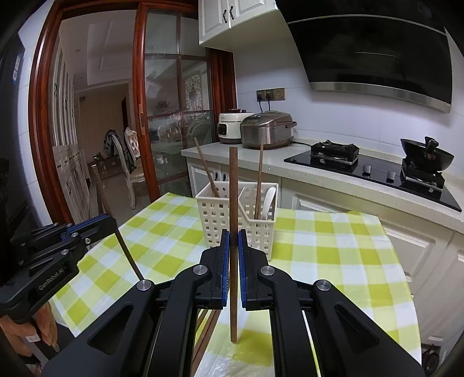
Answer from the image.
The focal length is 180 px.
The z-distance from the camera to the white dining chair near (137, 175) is 2069 millimetres.
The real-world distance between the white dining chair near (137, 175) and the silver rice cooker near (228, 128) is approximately 1521 millimetres.
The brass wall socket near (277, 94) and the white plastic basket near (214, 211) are 1161 millimetres apart.
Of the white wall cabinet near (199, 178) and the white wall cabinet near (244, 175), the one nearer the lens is the white wall cabinet near (244, 175).
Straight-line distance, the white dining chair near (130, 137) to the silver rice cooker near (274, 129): 2861 millimetres.
